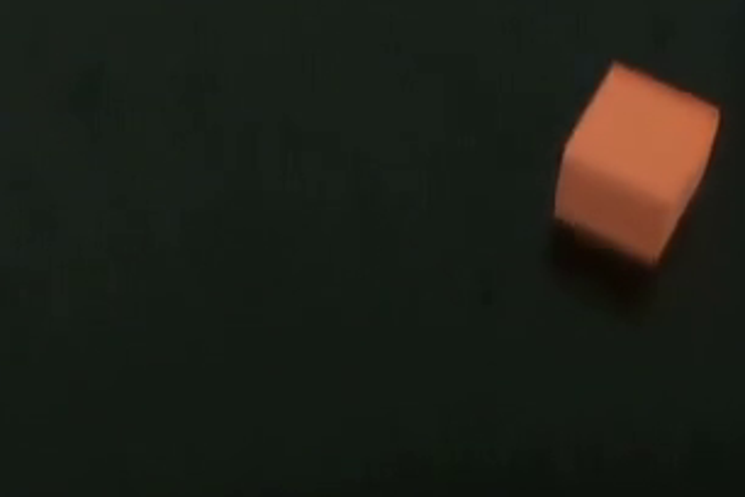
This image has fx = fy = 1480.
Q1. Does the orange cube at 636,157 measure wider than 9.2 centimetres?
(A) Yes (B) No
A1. (B) No

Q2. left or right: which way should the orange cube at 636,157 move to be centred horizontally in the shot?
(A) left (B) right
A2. (A) left

